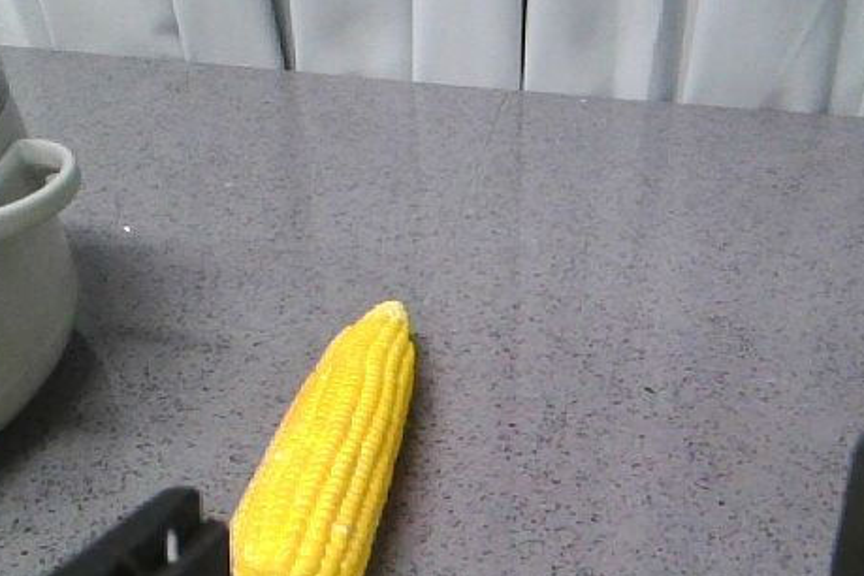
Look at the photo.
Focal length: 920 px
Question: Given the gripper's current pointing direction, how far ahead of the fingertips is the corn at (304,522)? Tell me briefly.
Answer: Estimated 17.3 cm.

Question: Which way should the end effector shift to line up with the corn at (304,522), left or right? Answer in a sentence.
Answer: For the corn at (304,522), it's left.

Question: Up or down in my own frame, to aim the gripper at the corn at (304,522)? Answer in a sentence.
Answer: It's down in the gripper's frame.

